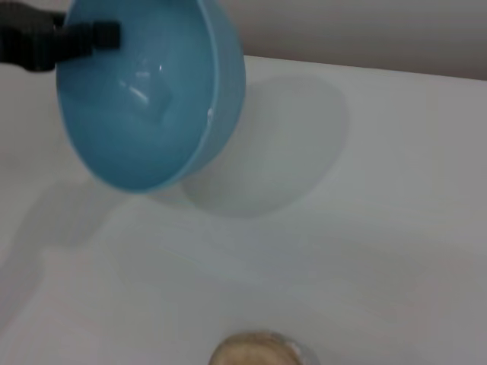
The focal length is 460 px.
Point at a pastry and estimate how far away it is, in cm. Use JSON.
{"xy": [256, 349], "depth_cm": 28.7}
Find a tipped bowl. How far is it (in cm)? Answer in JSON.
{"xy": [152, 99], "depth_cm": 33.0}
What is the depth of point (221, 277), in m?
0.353
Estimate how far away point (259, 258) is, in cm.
35.0
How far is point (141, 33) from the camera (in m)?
0.317
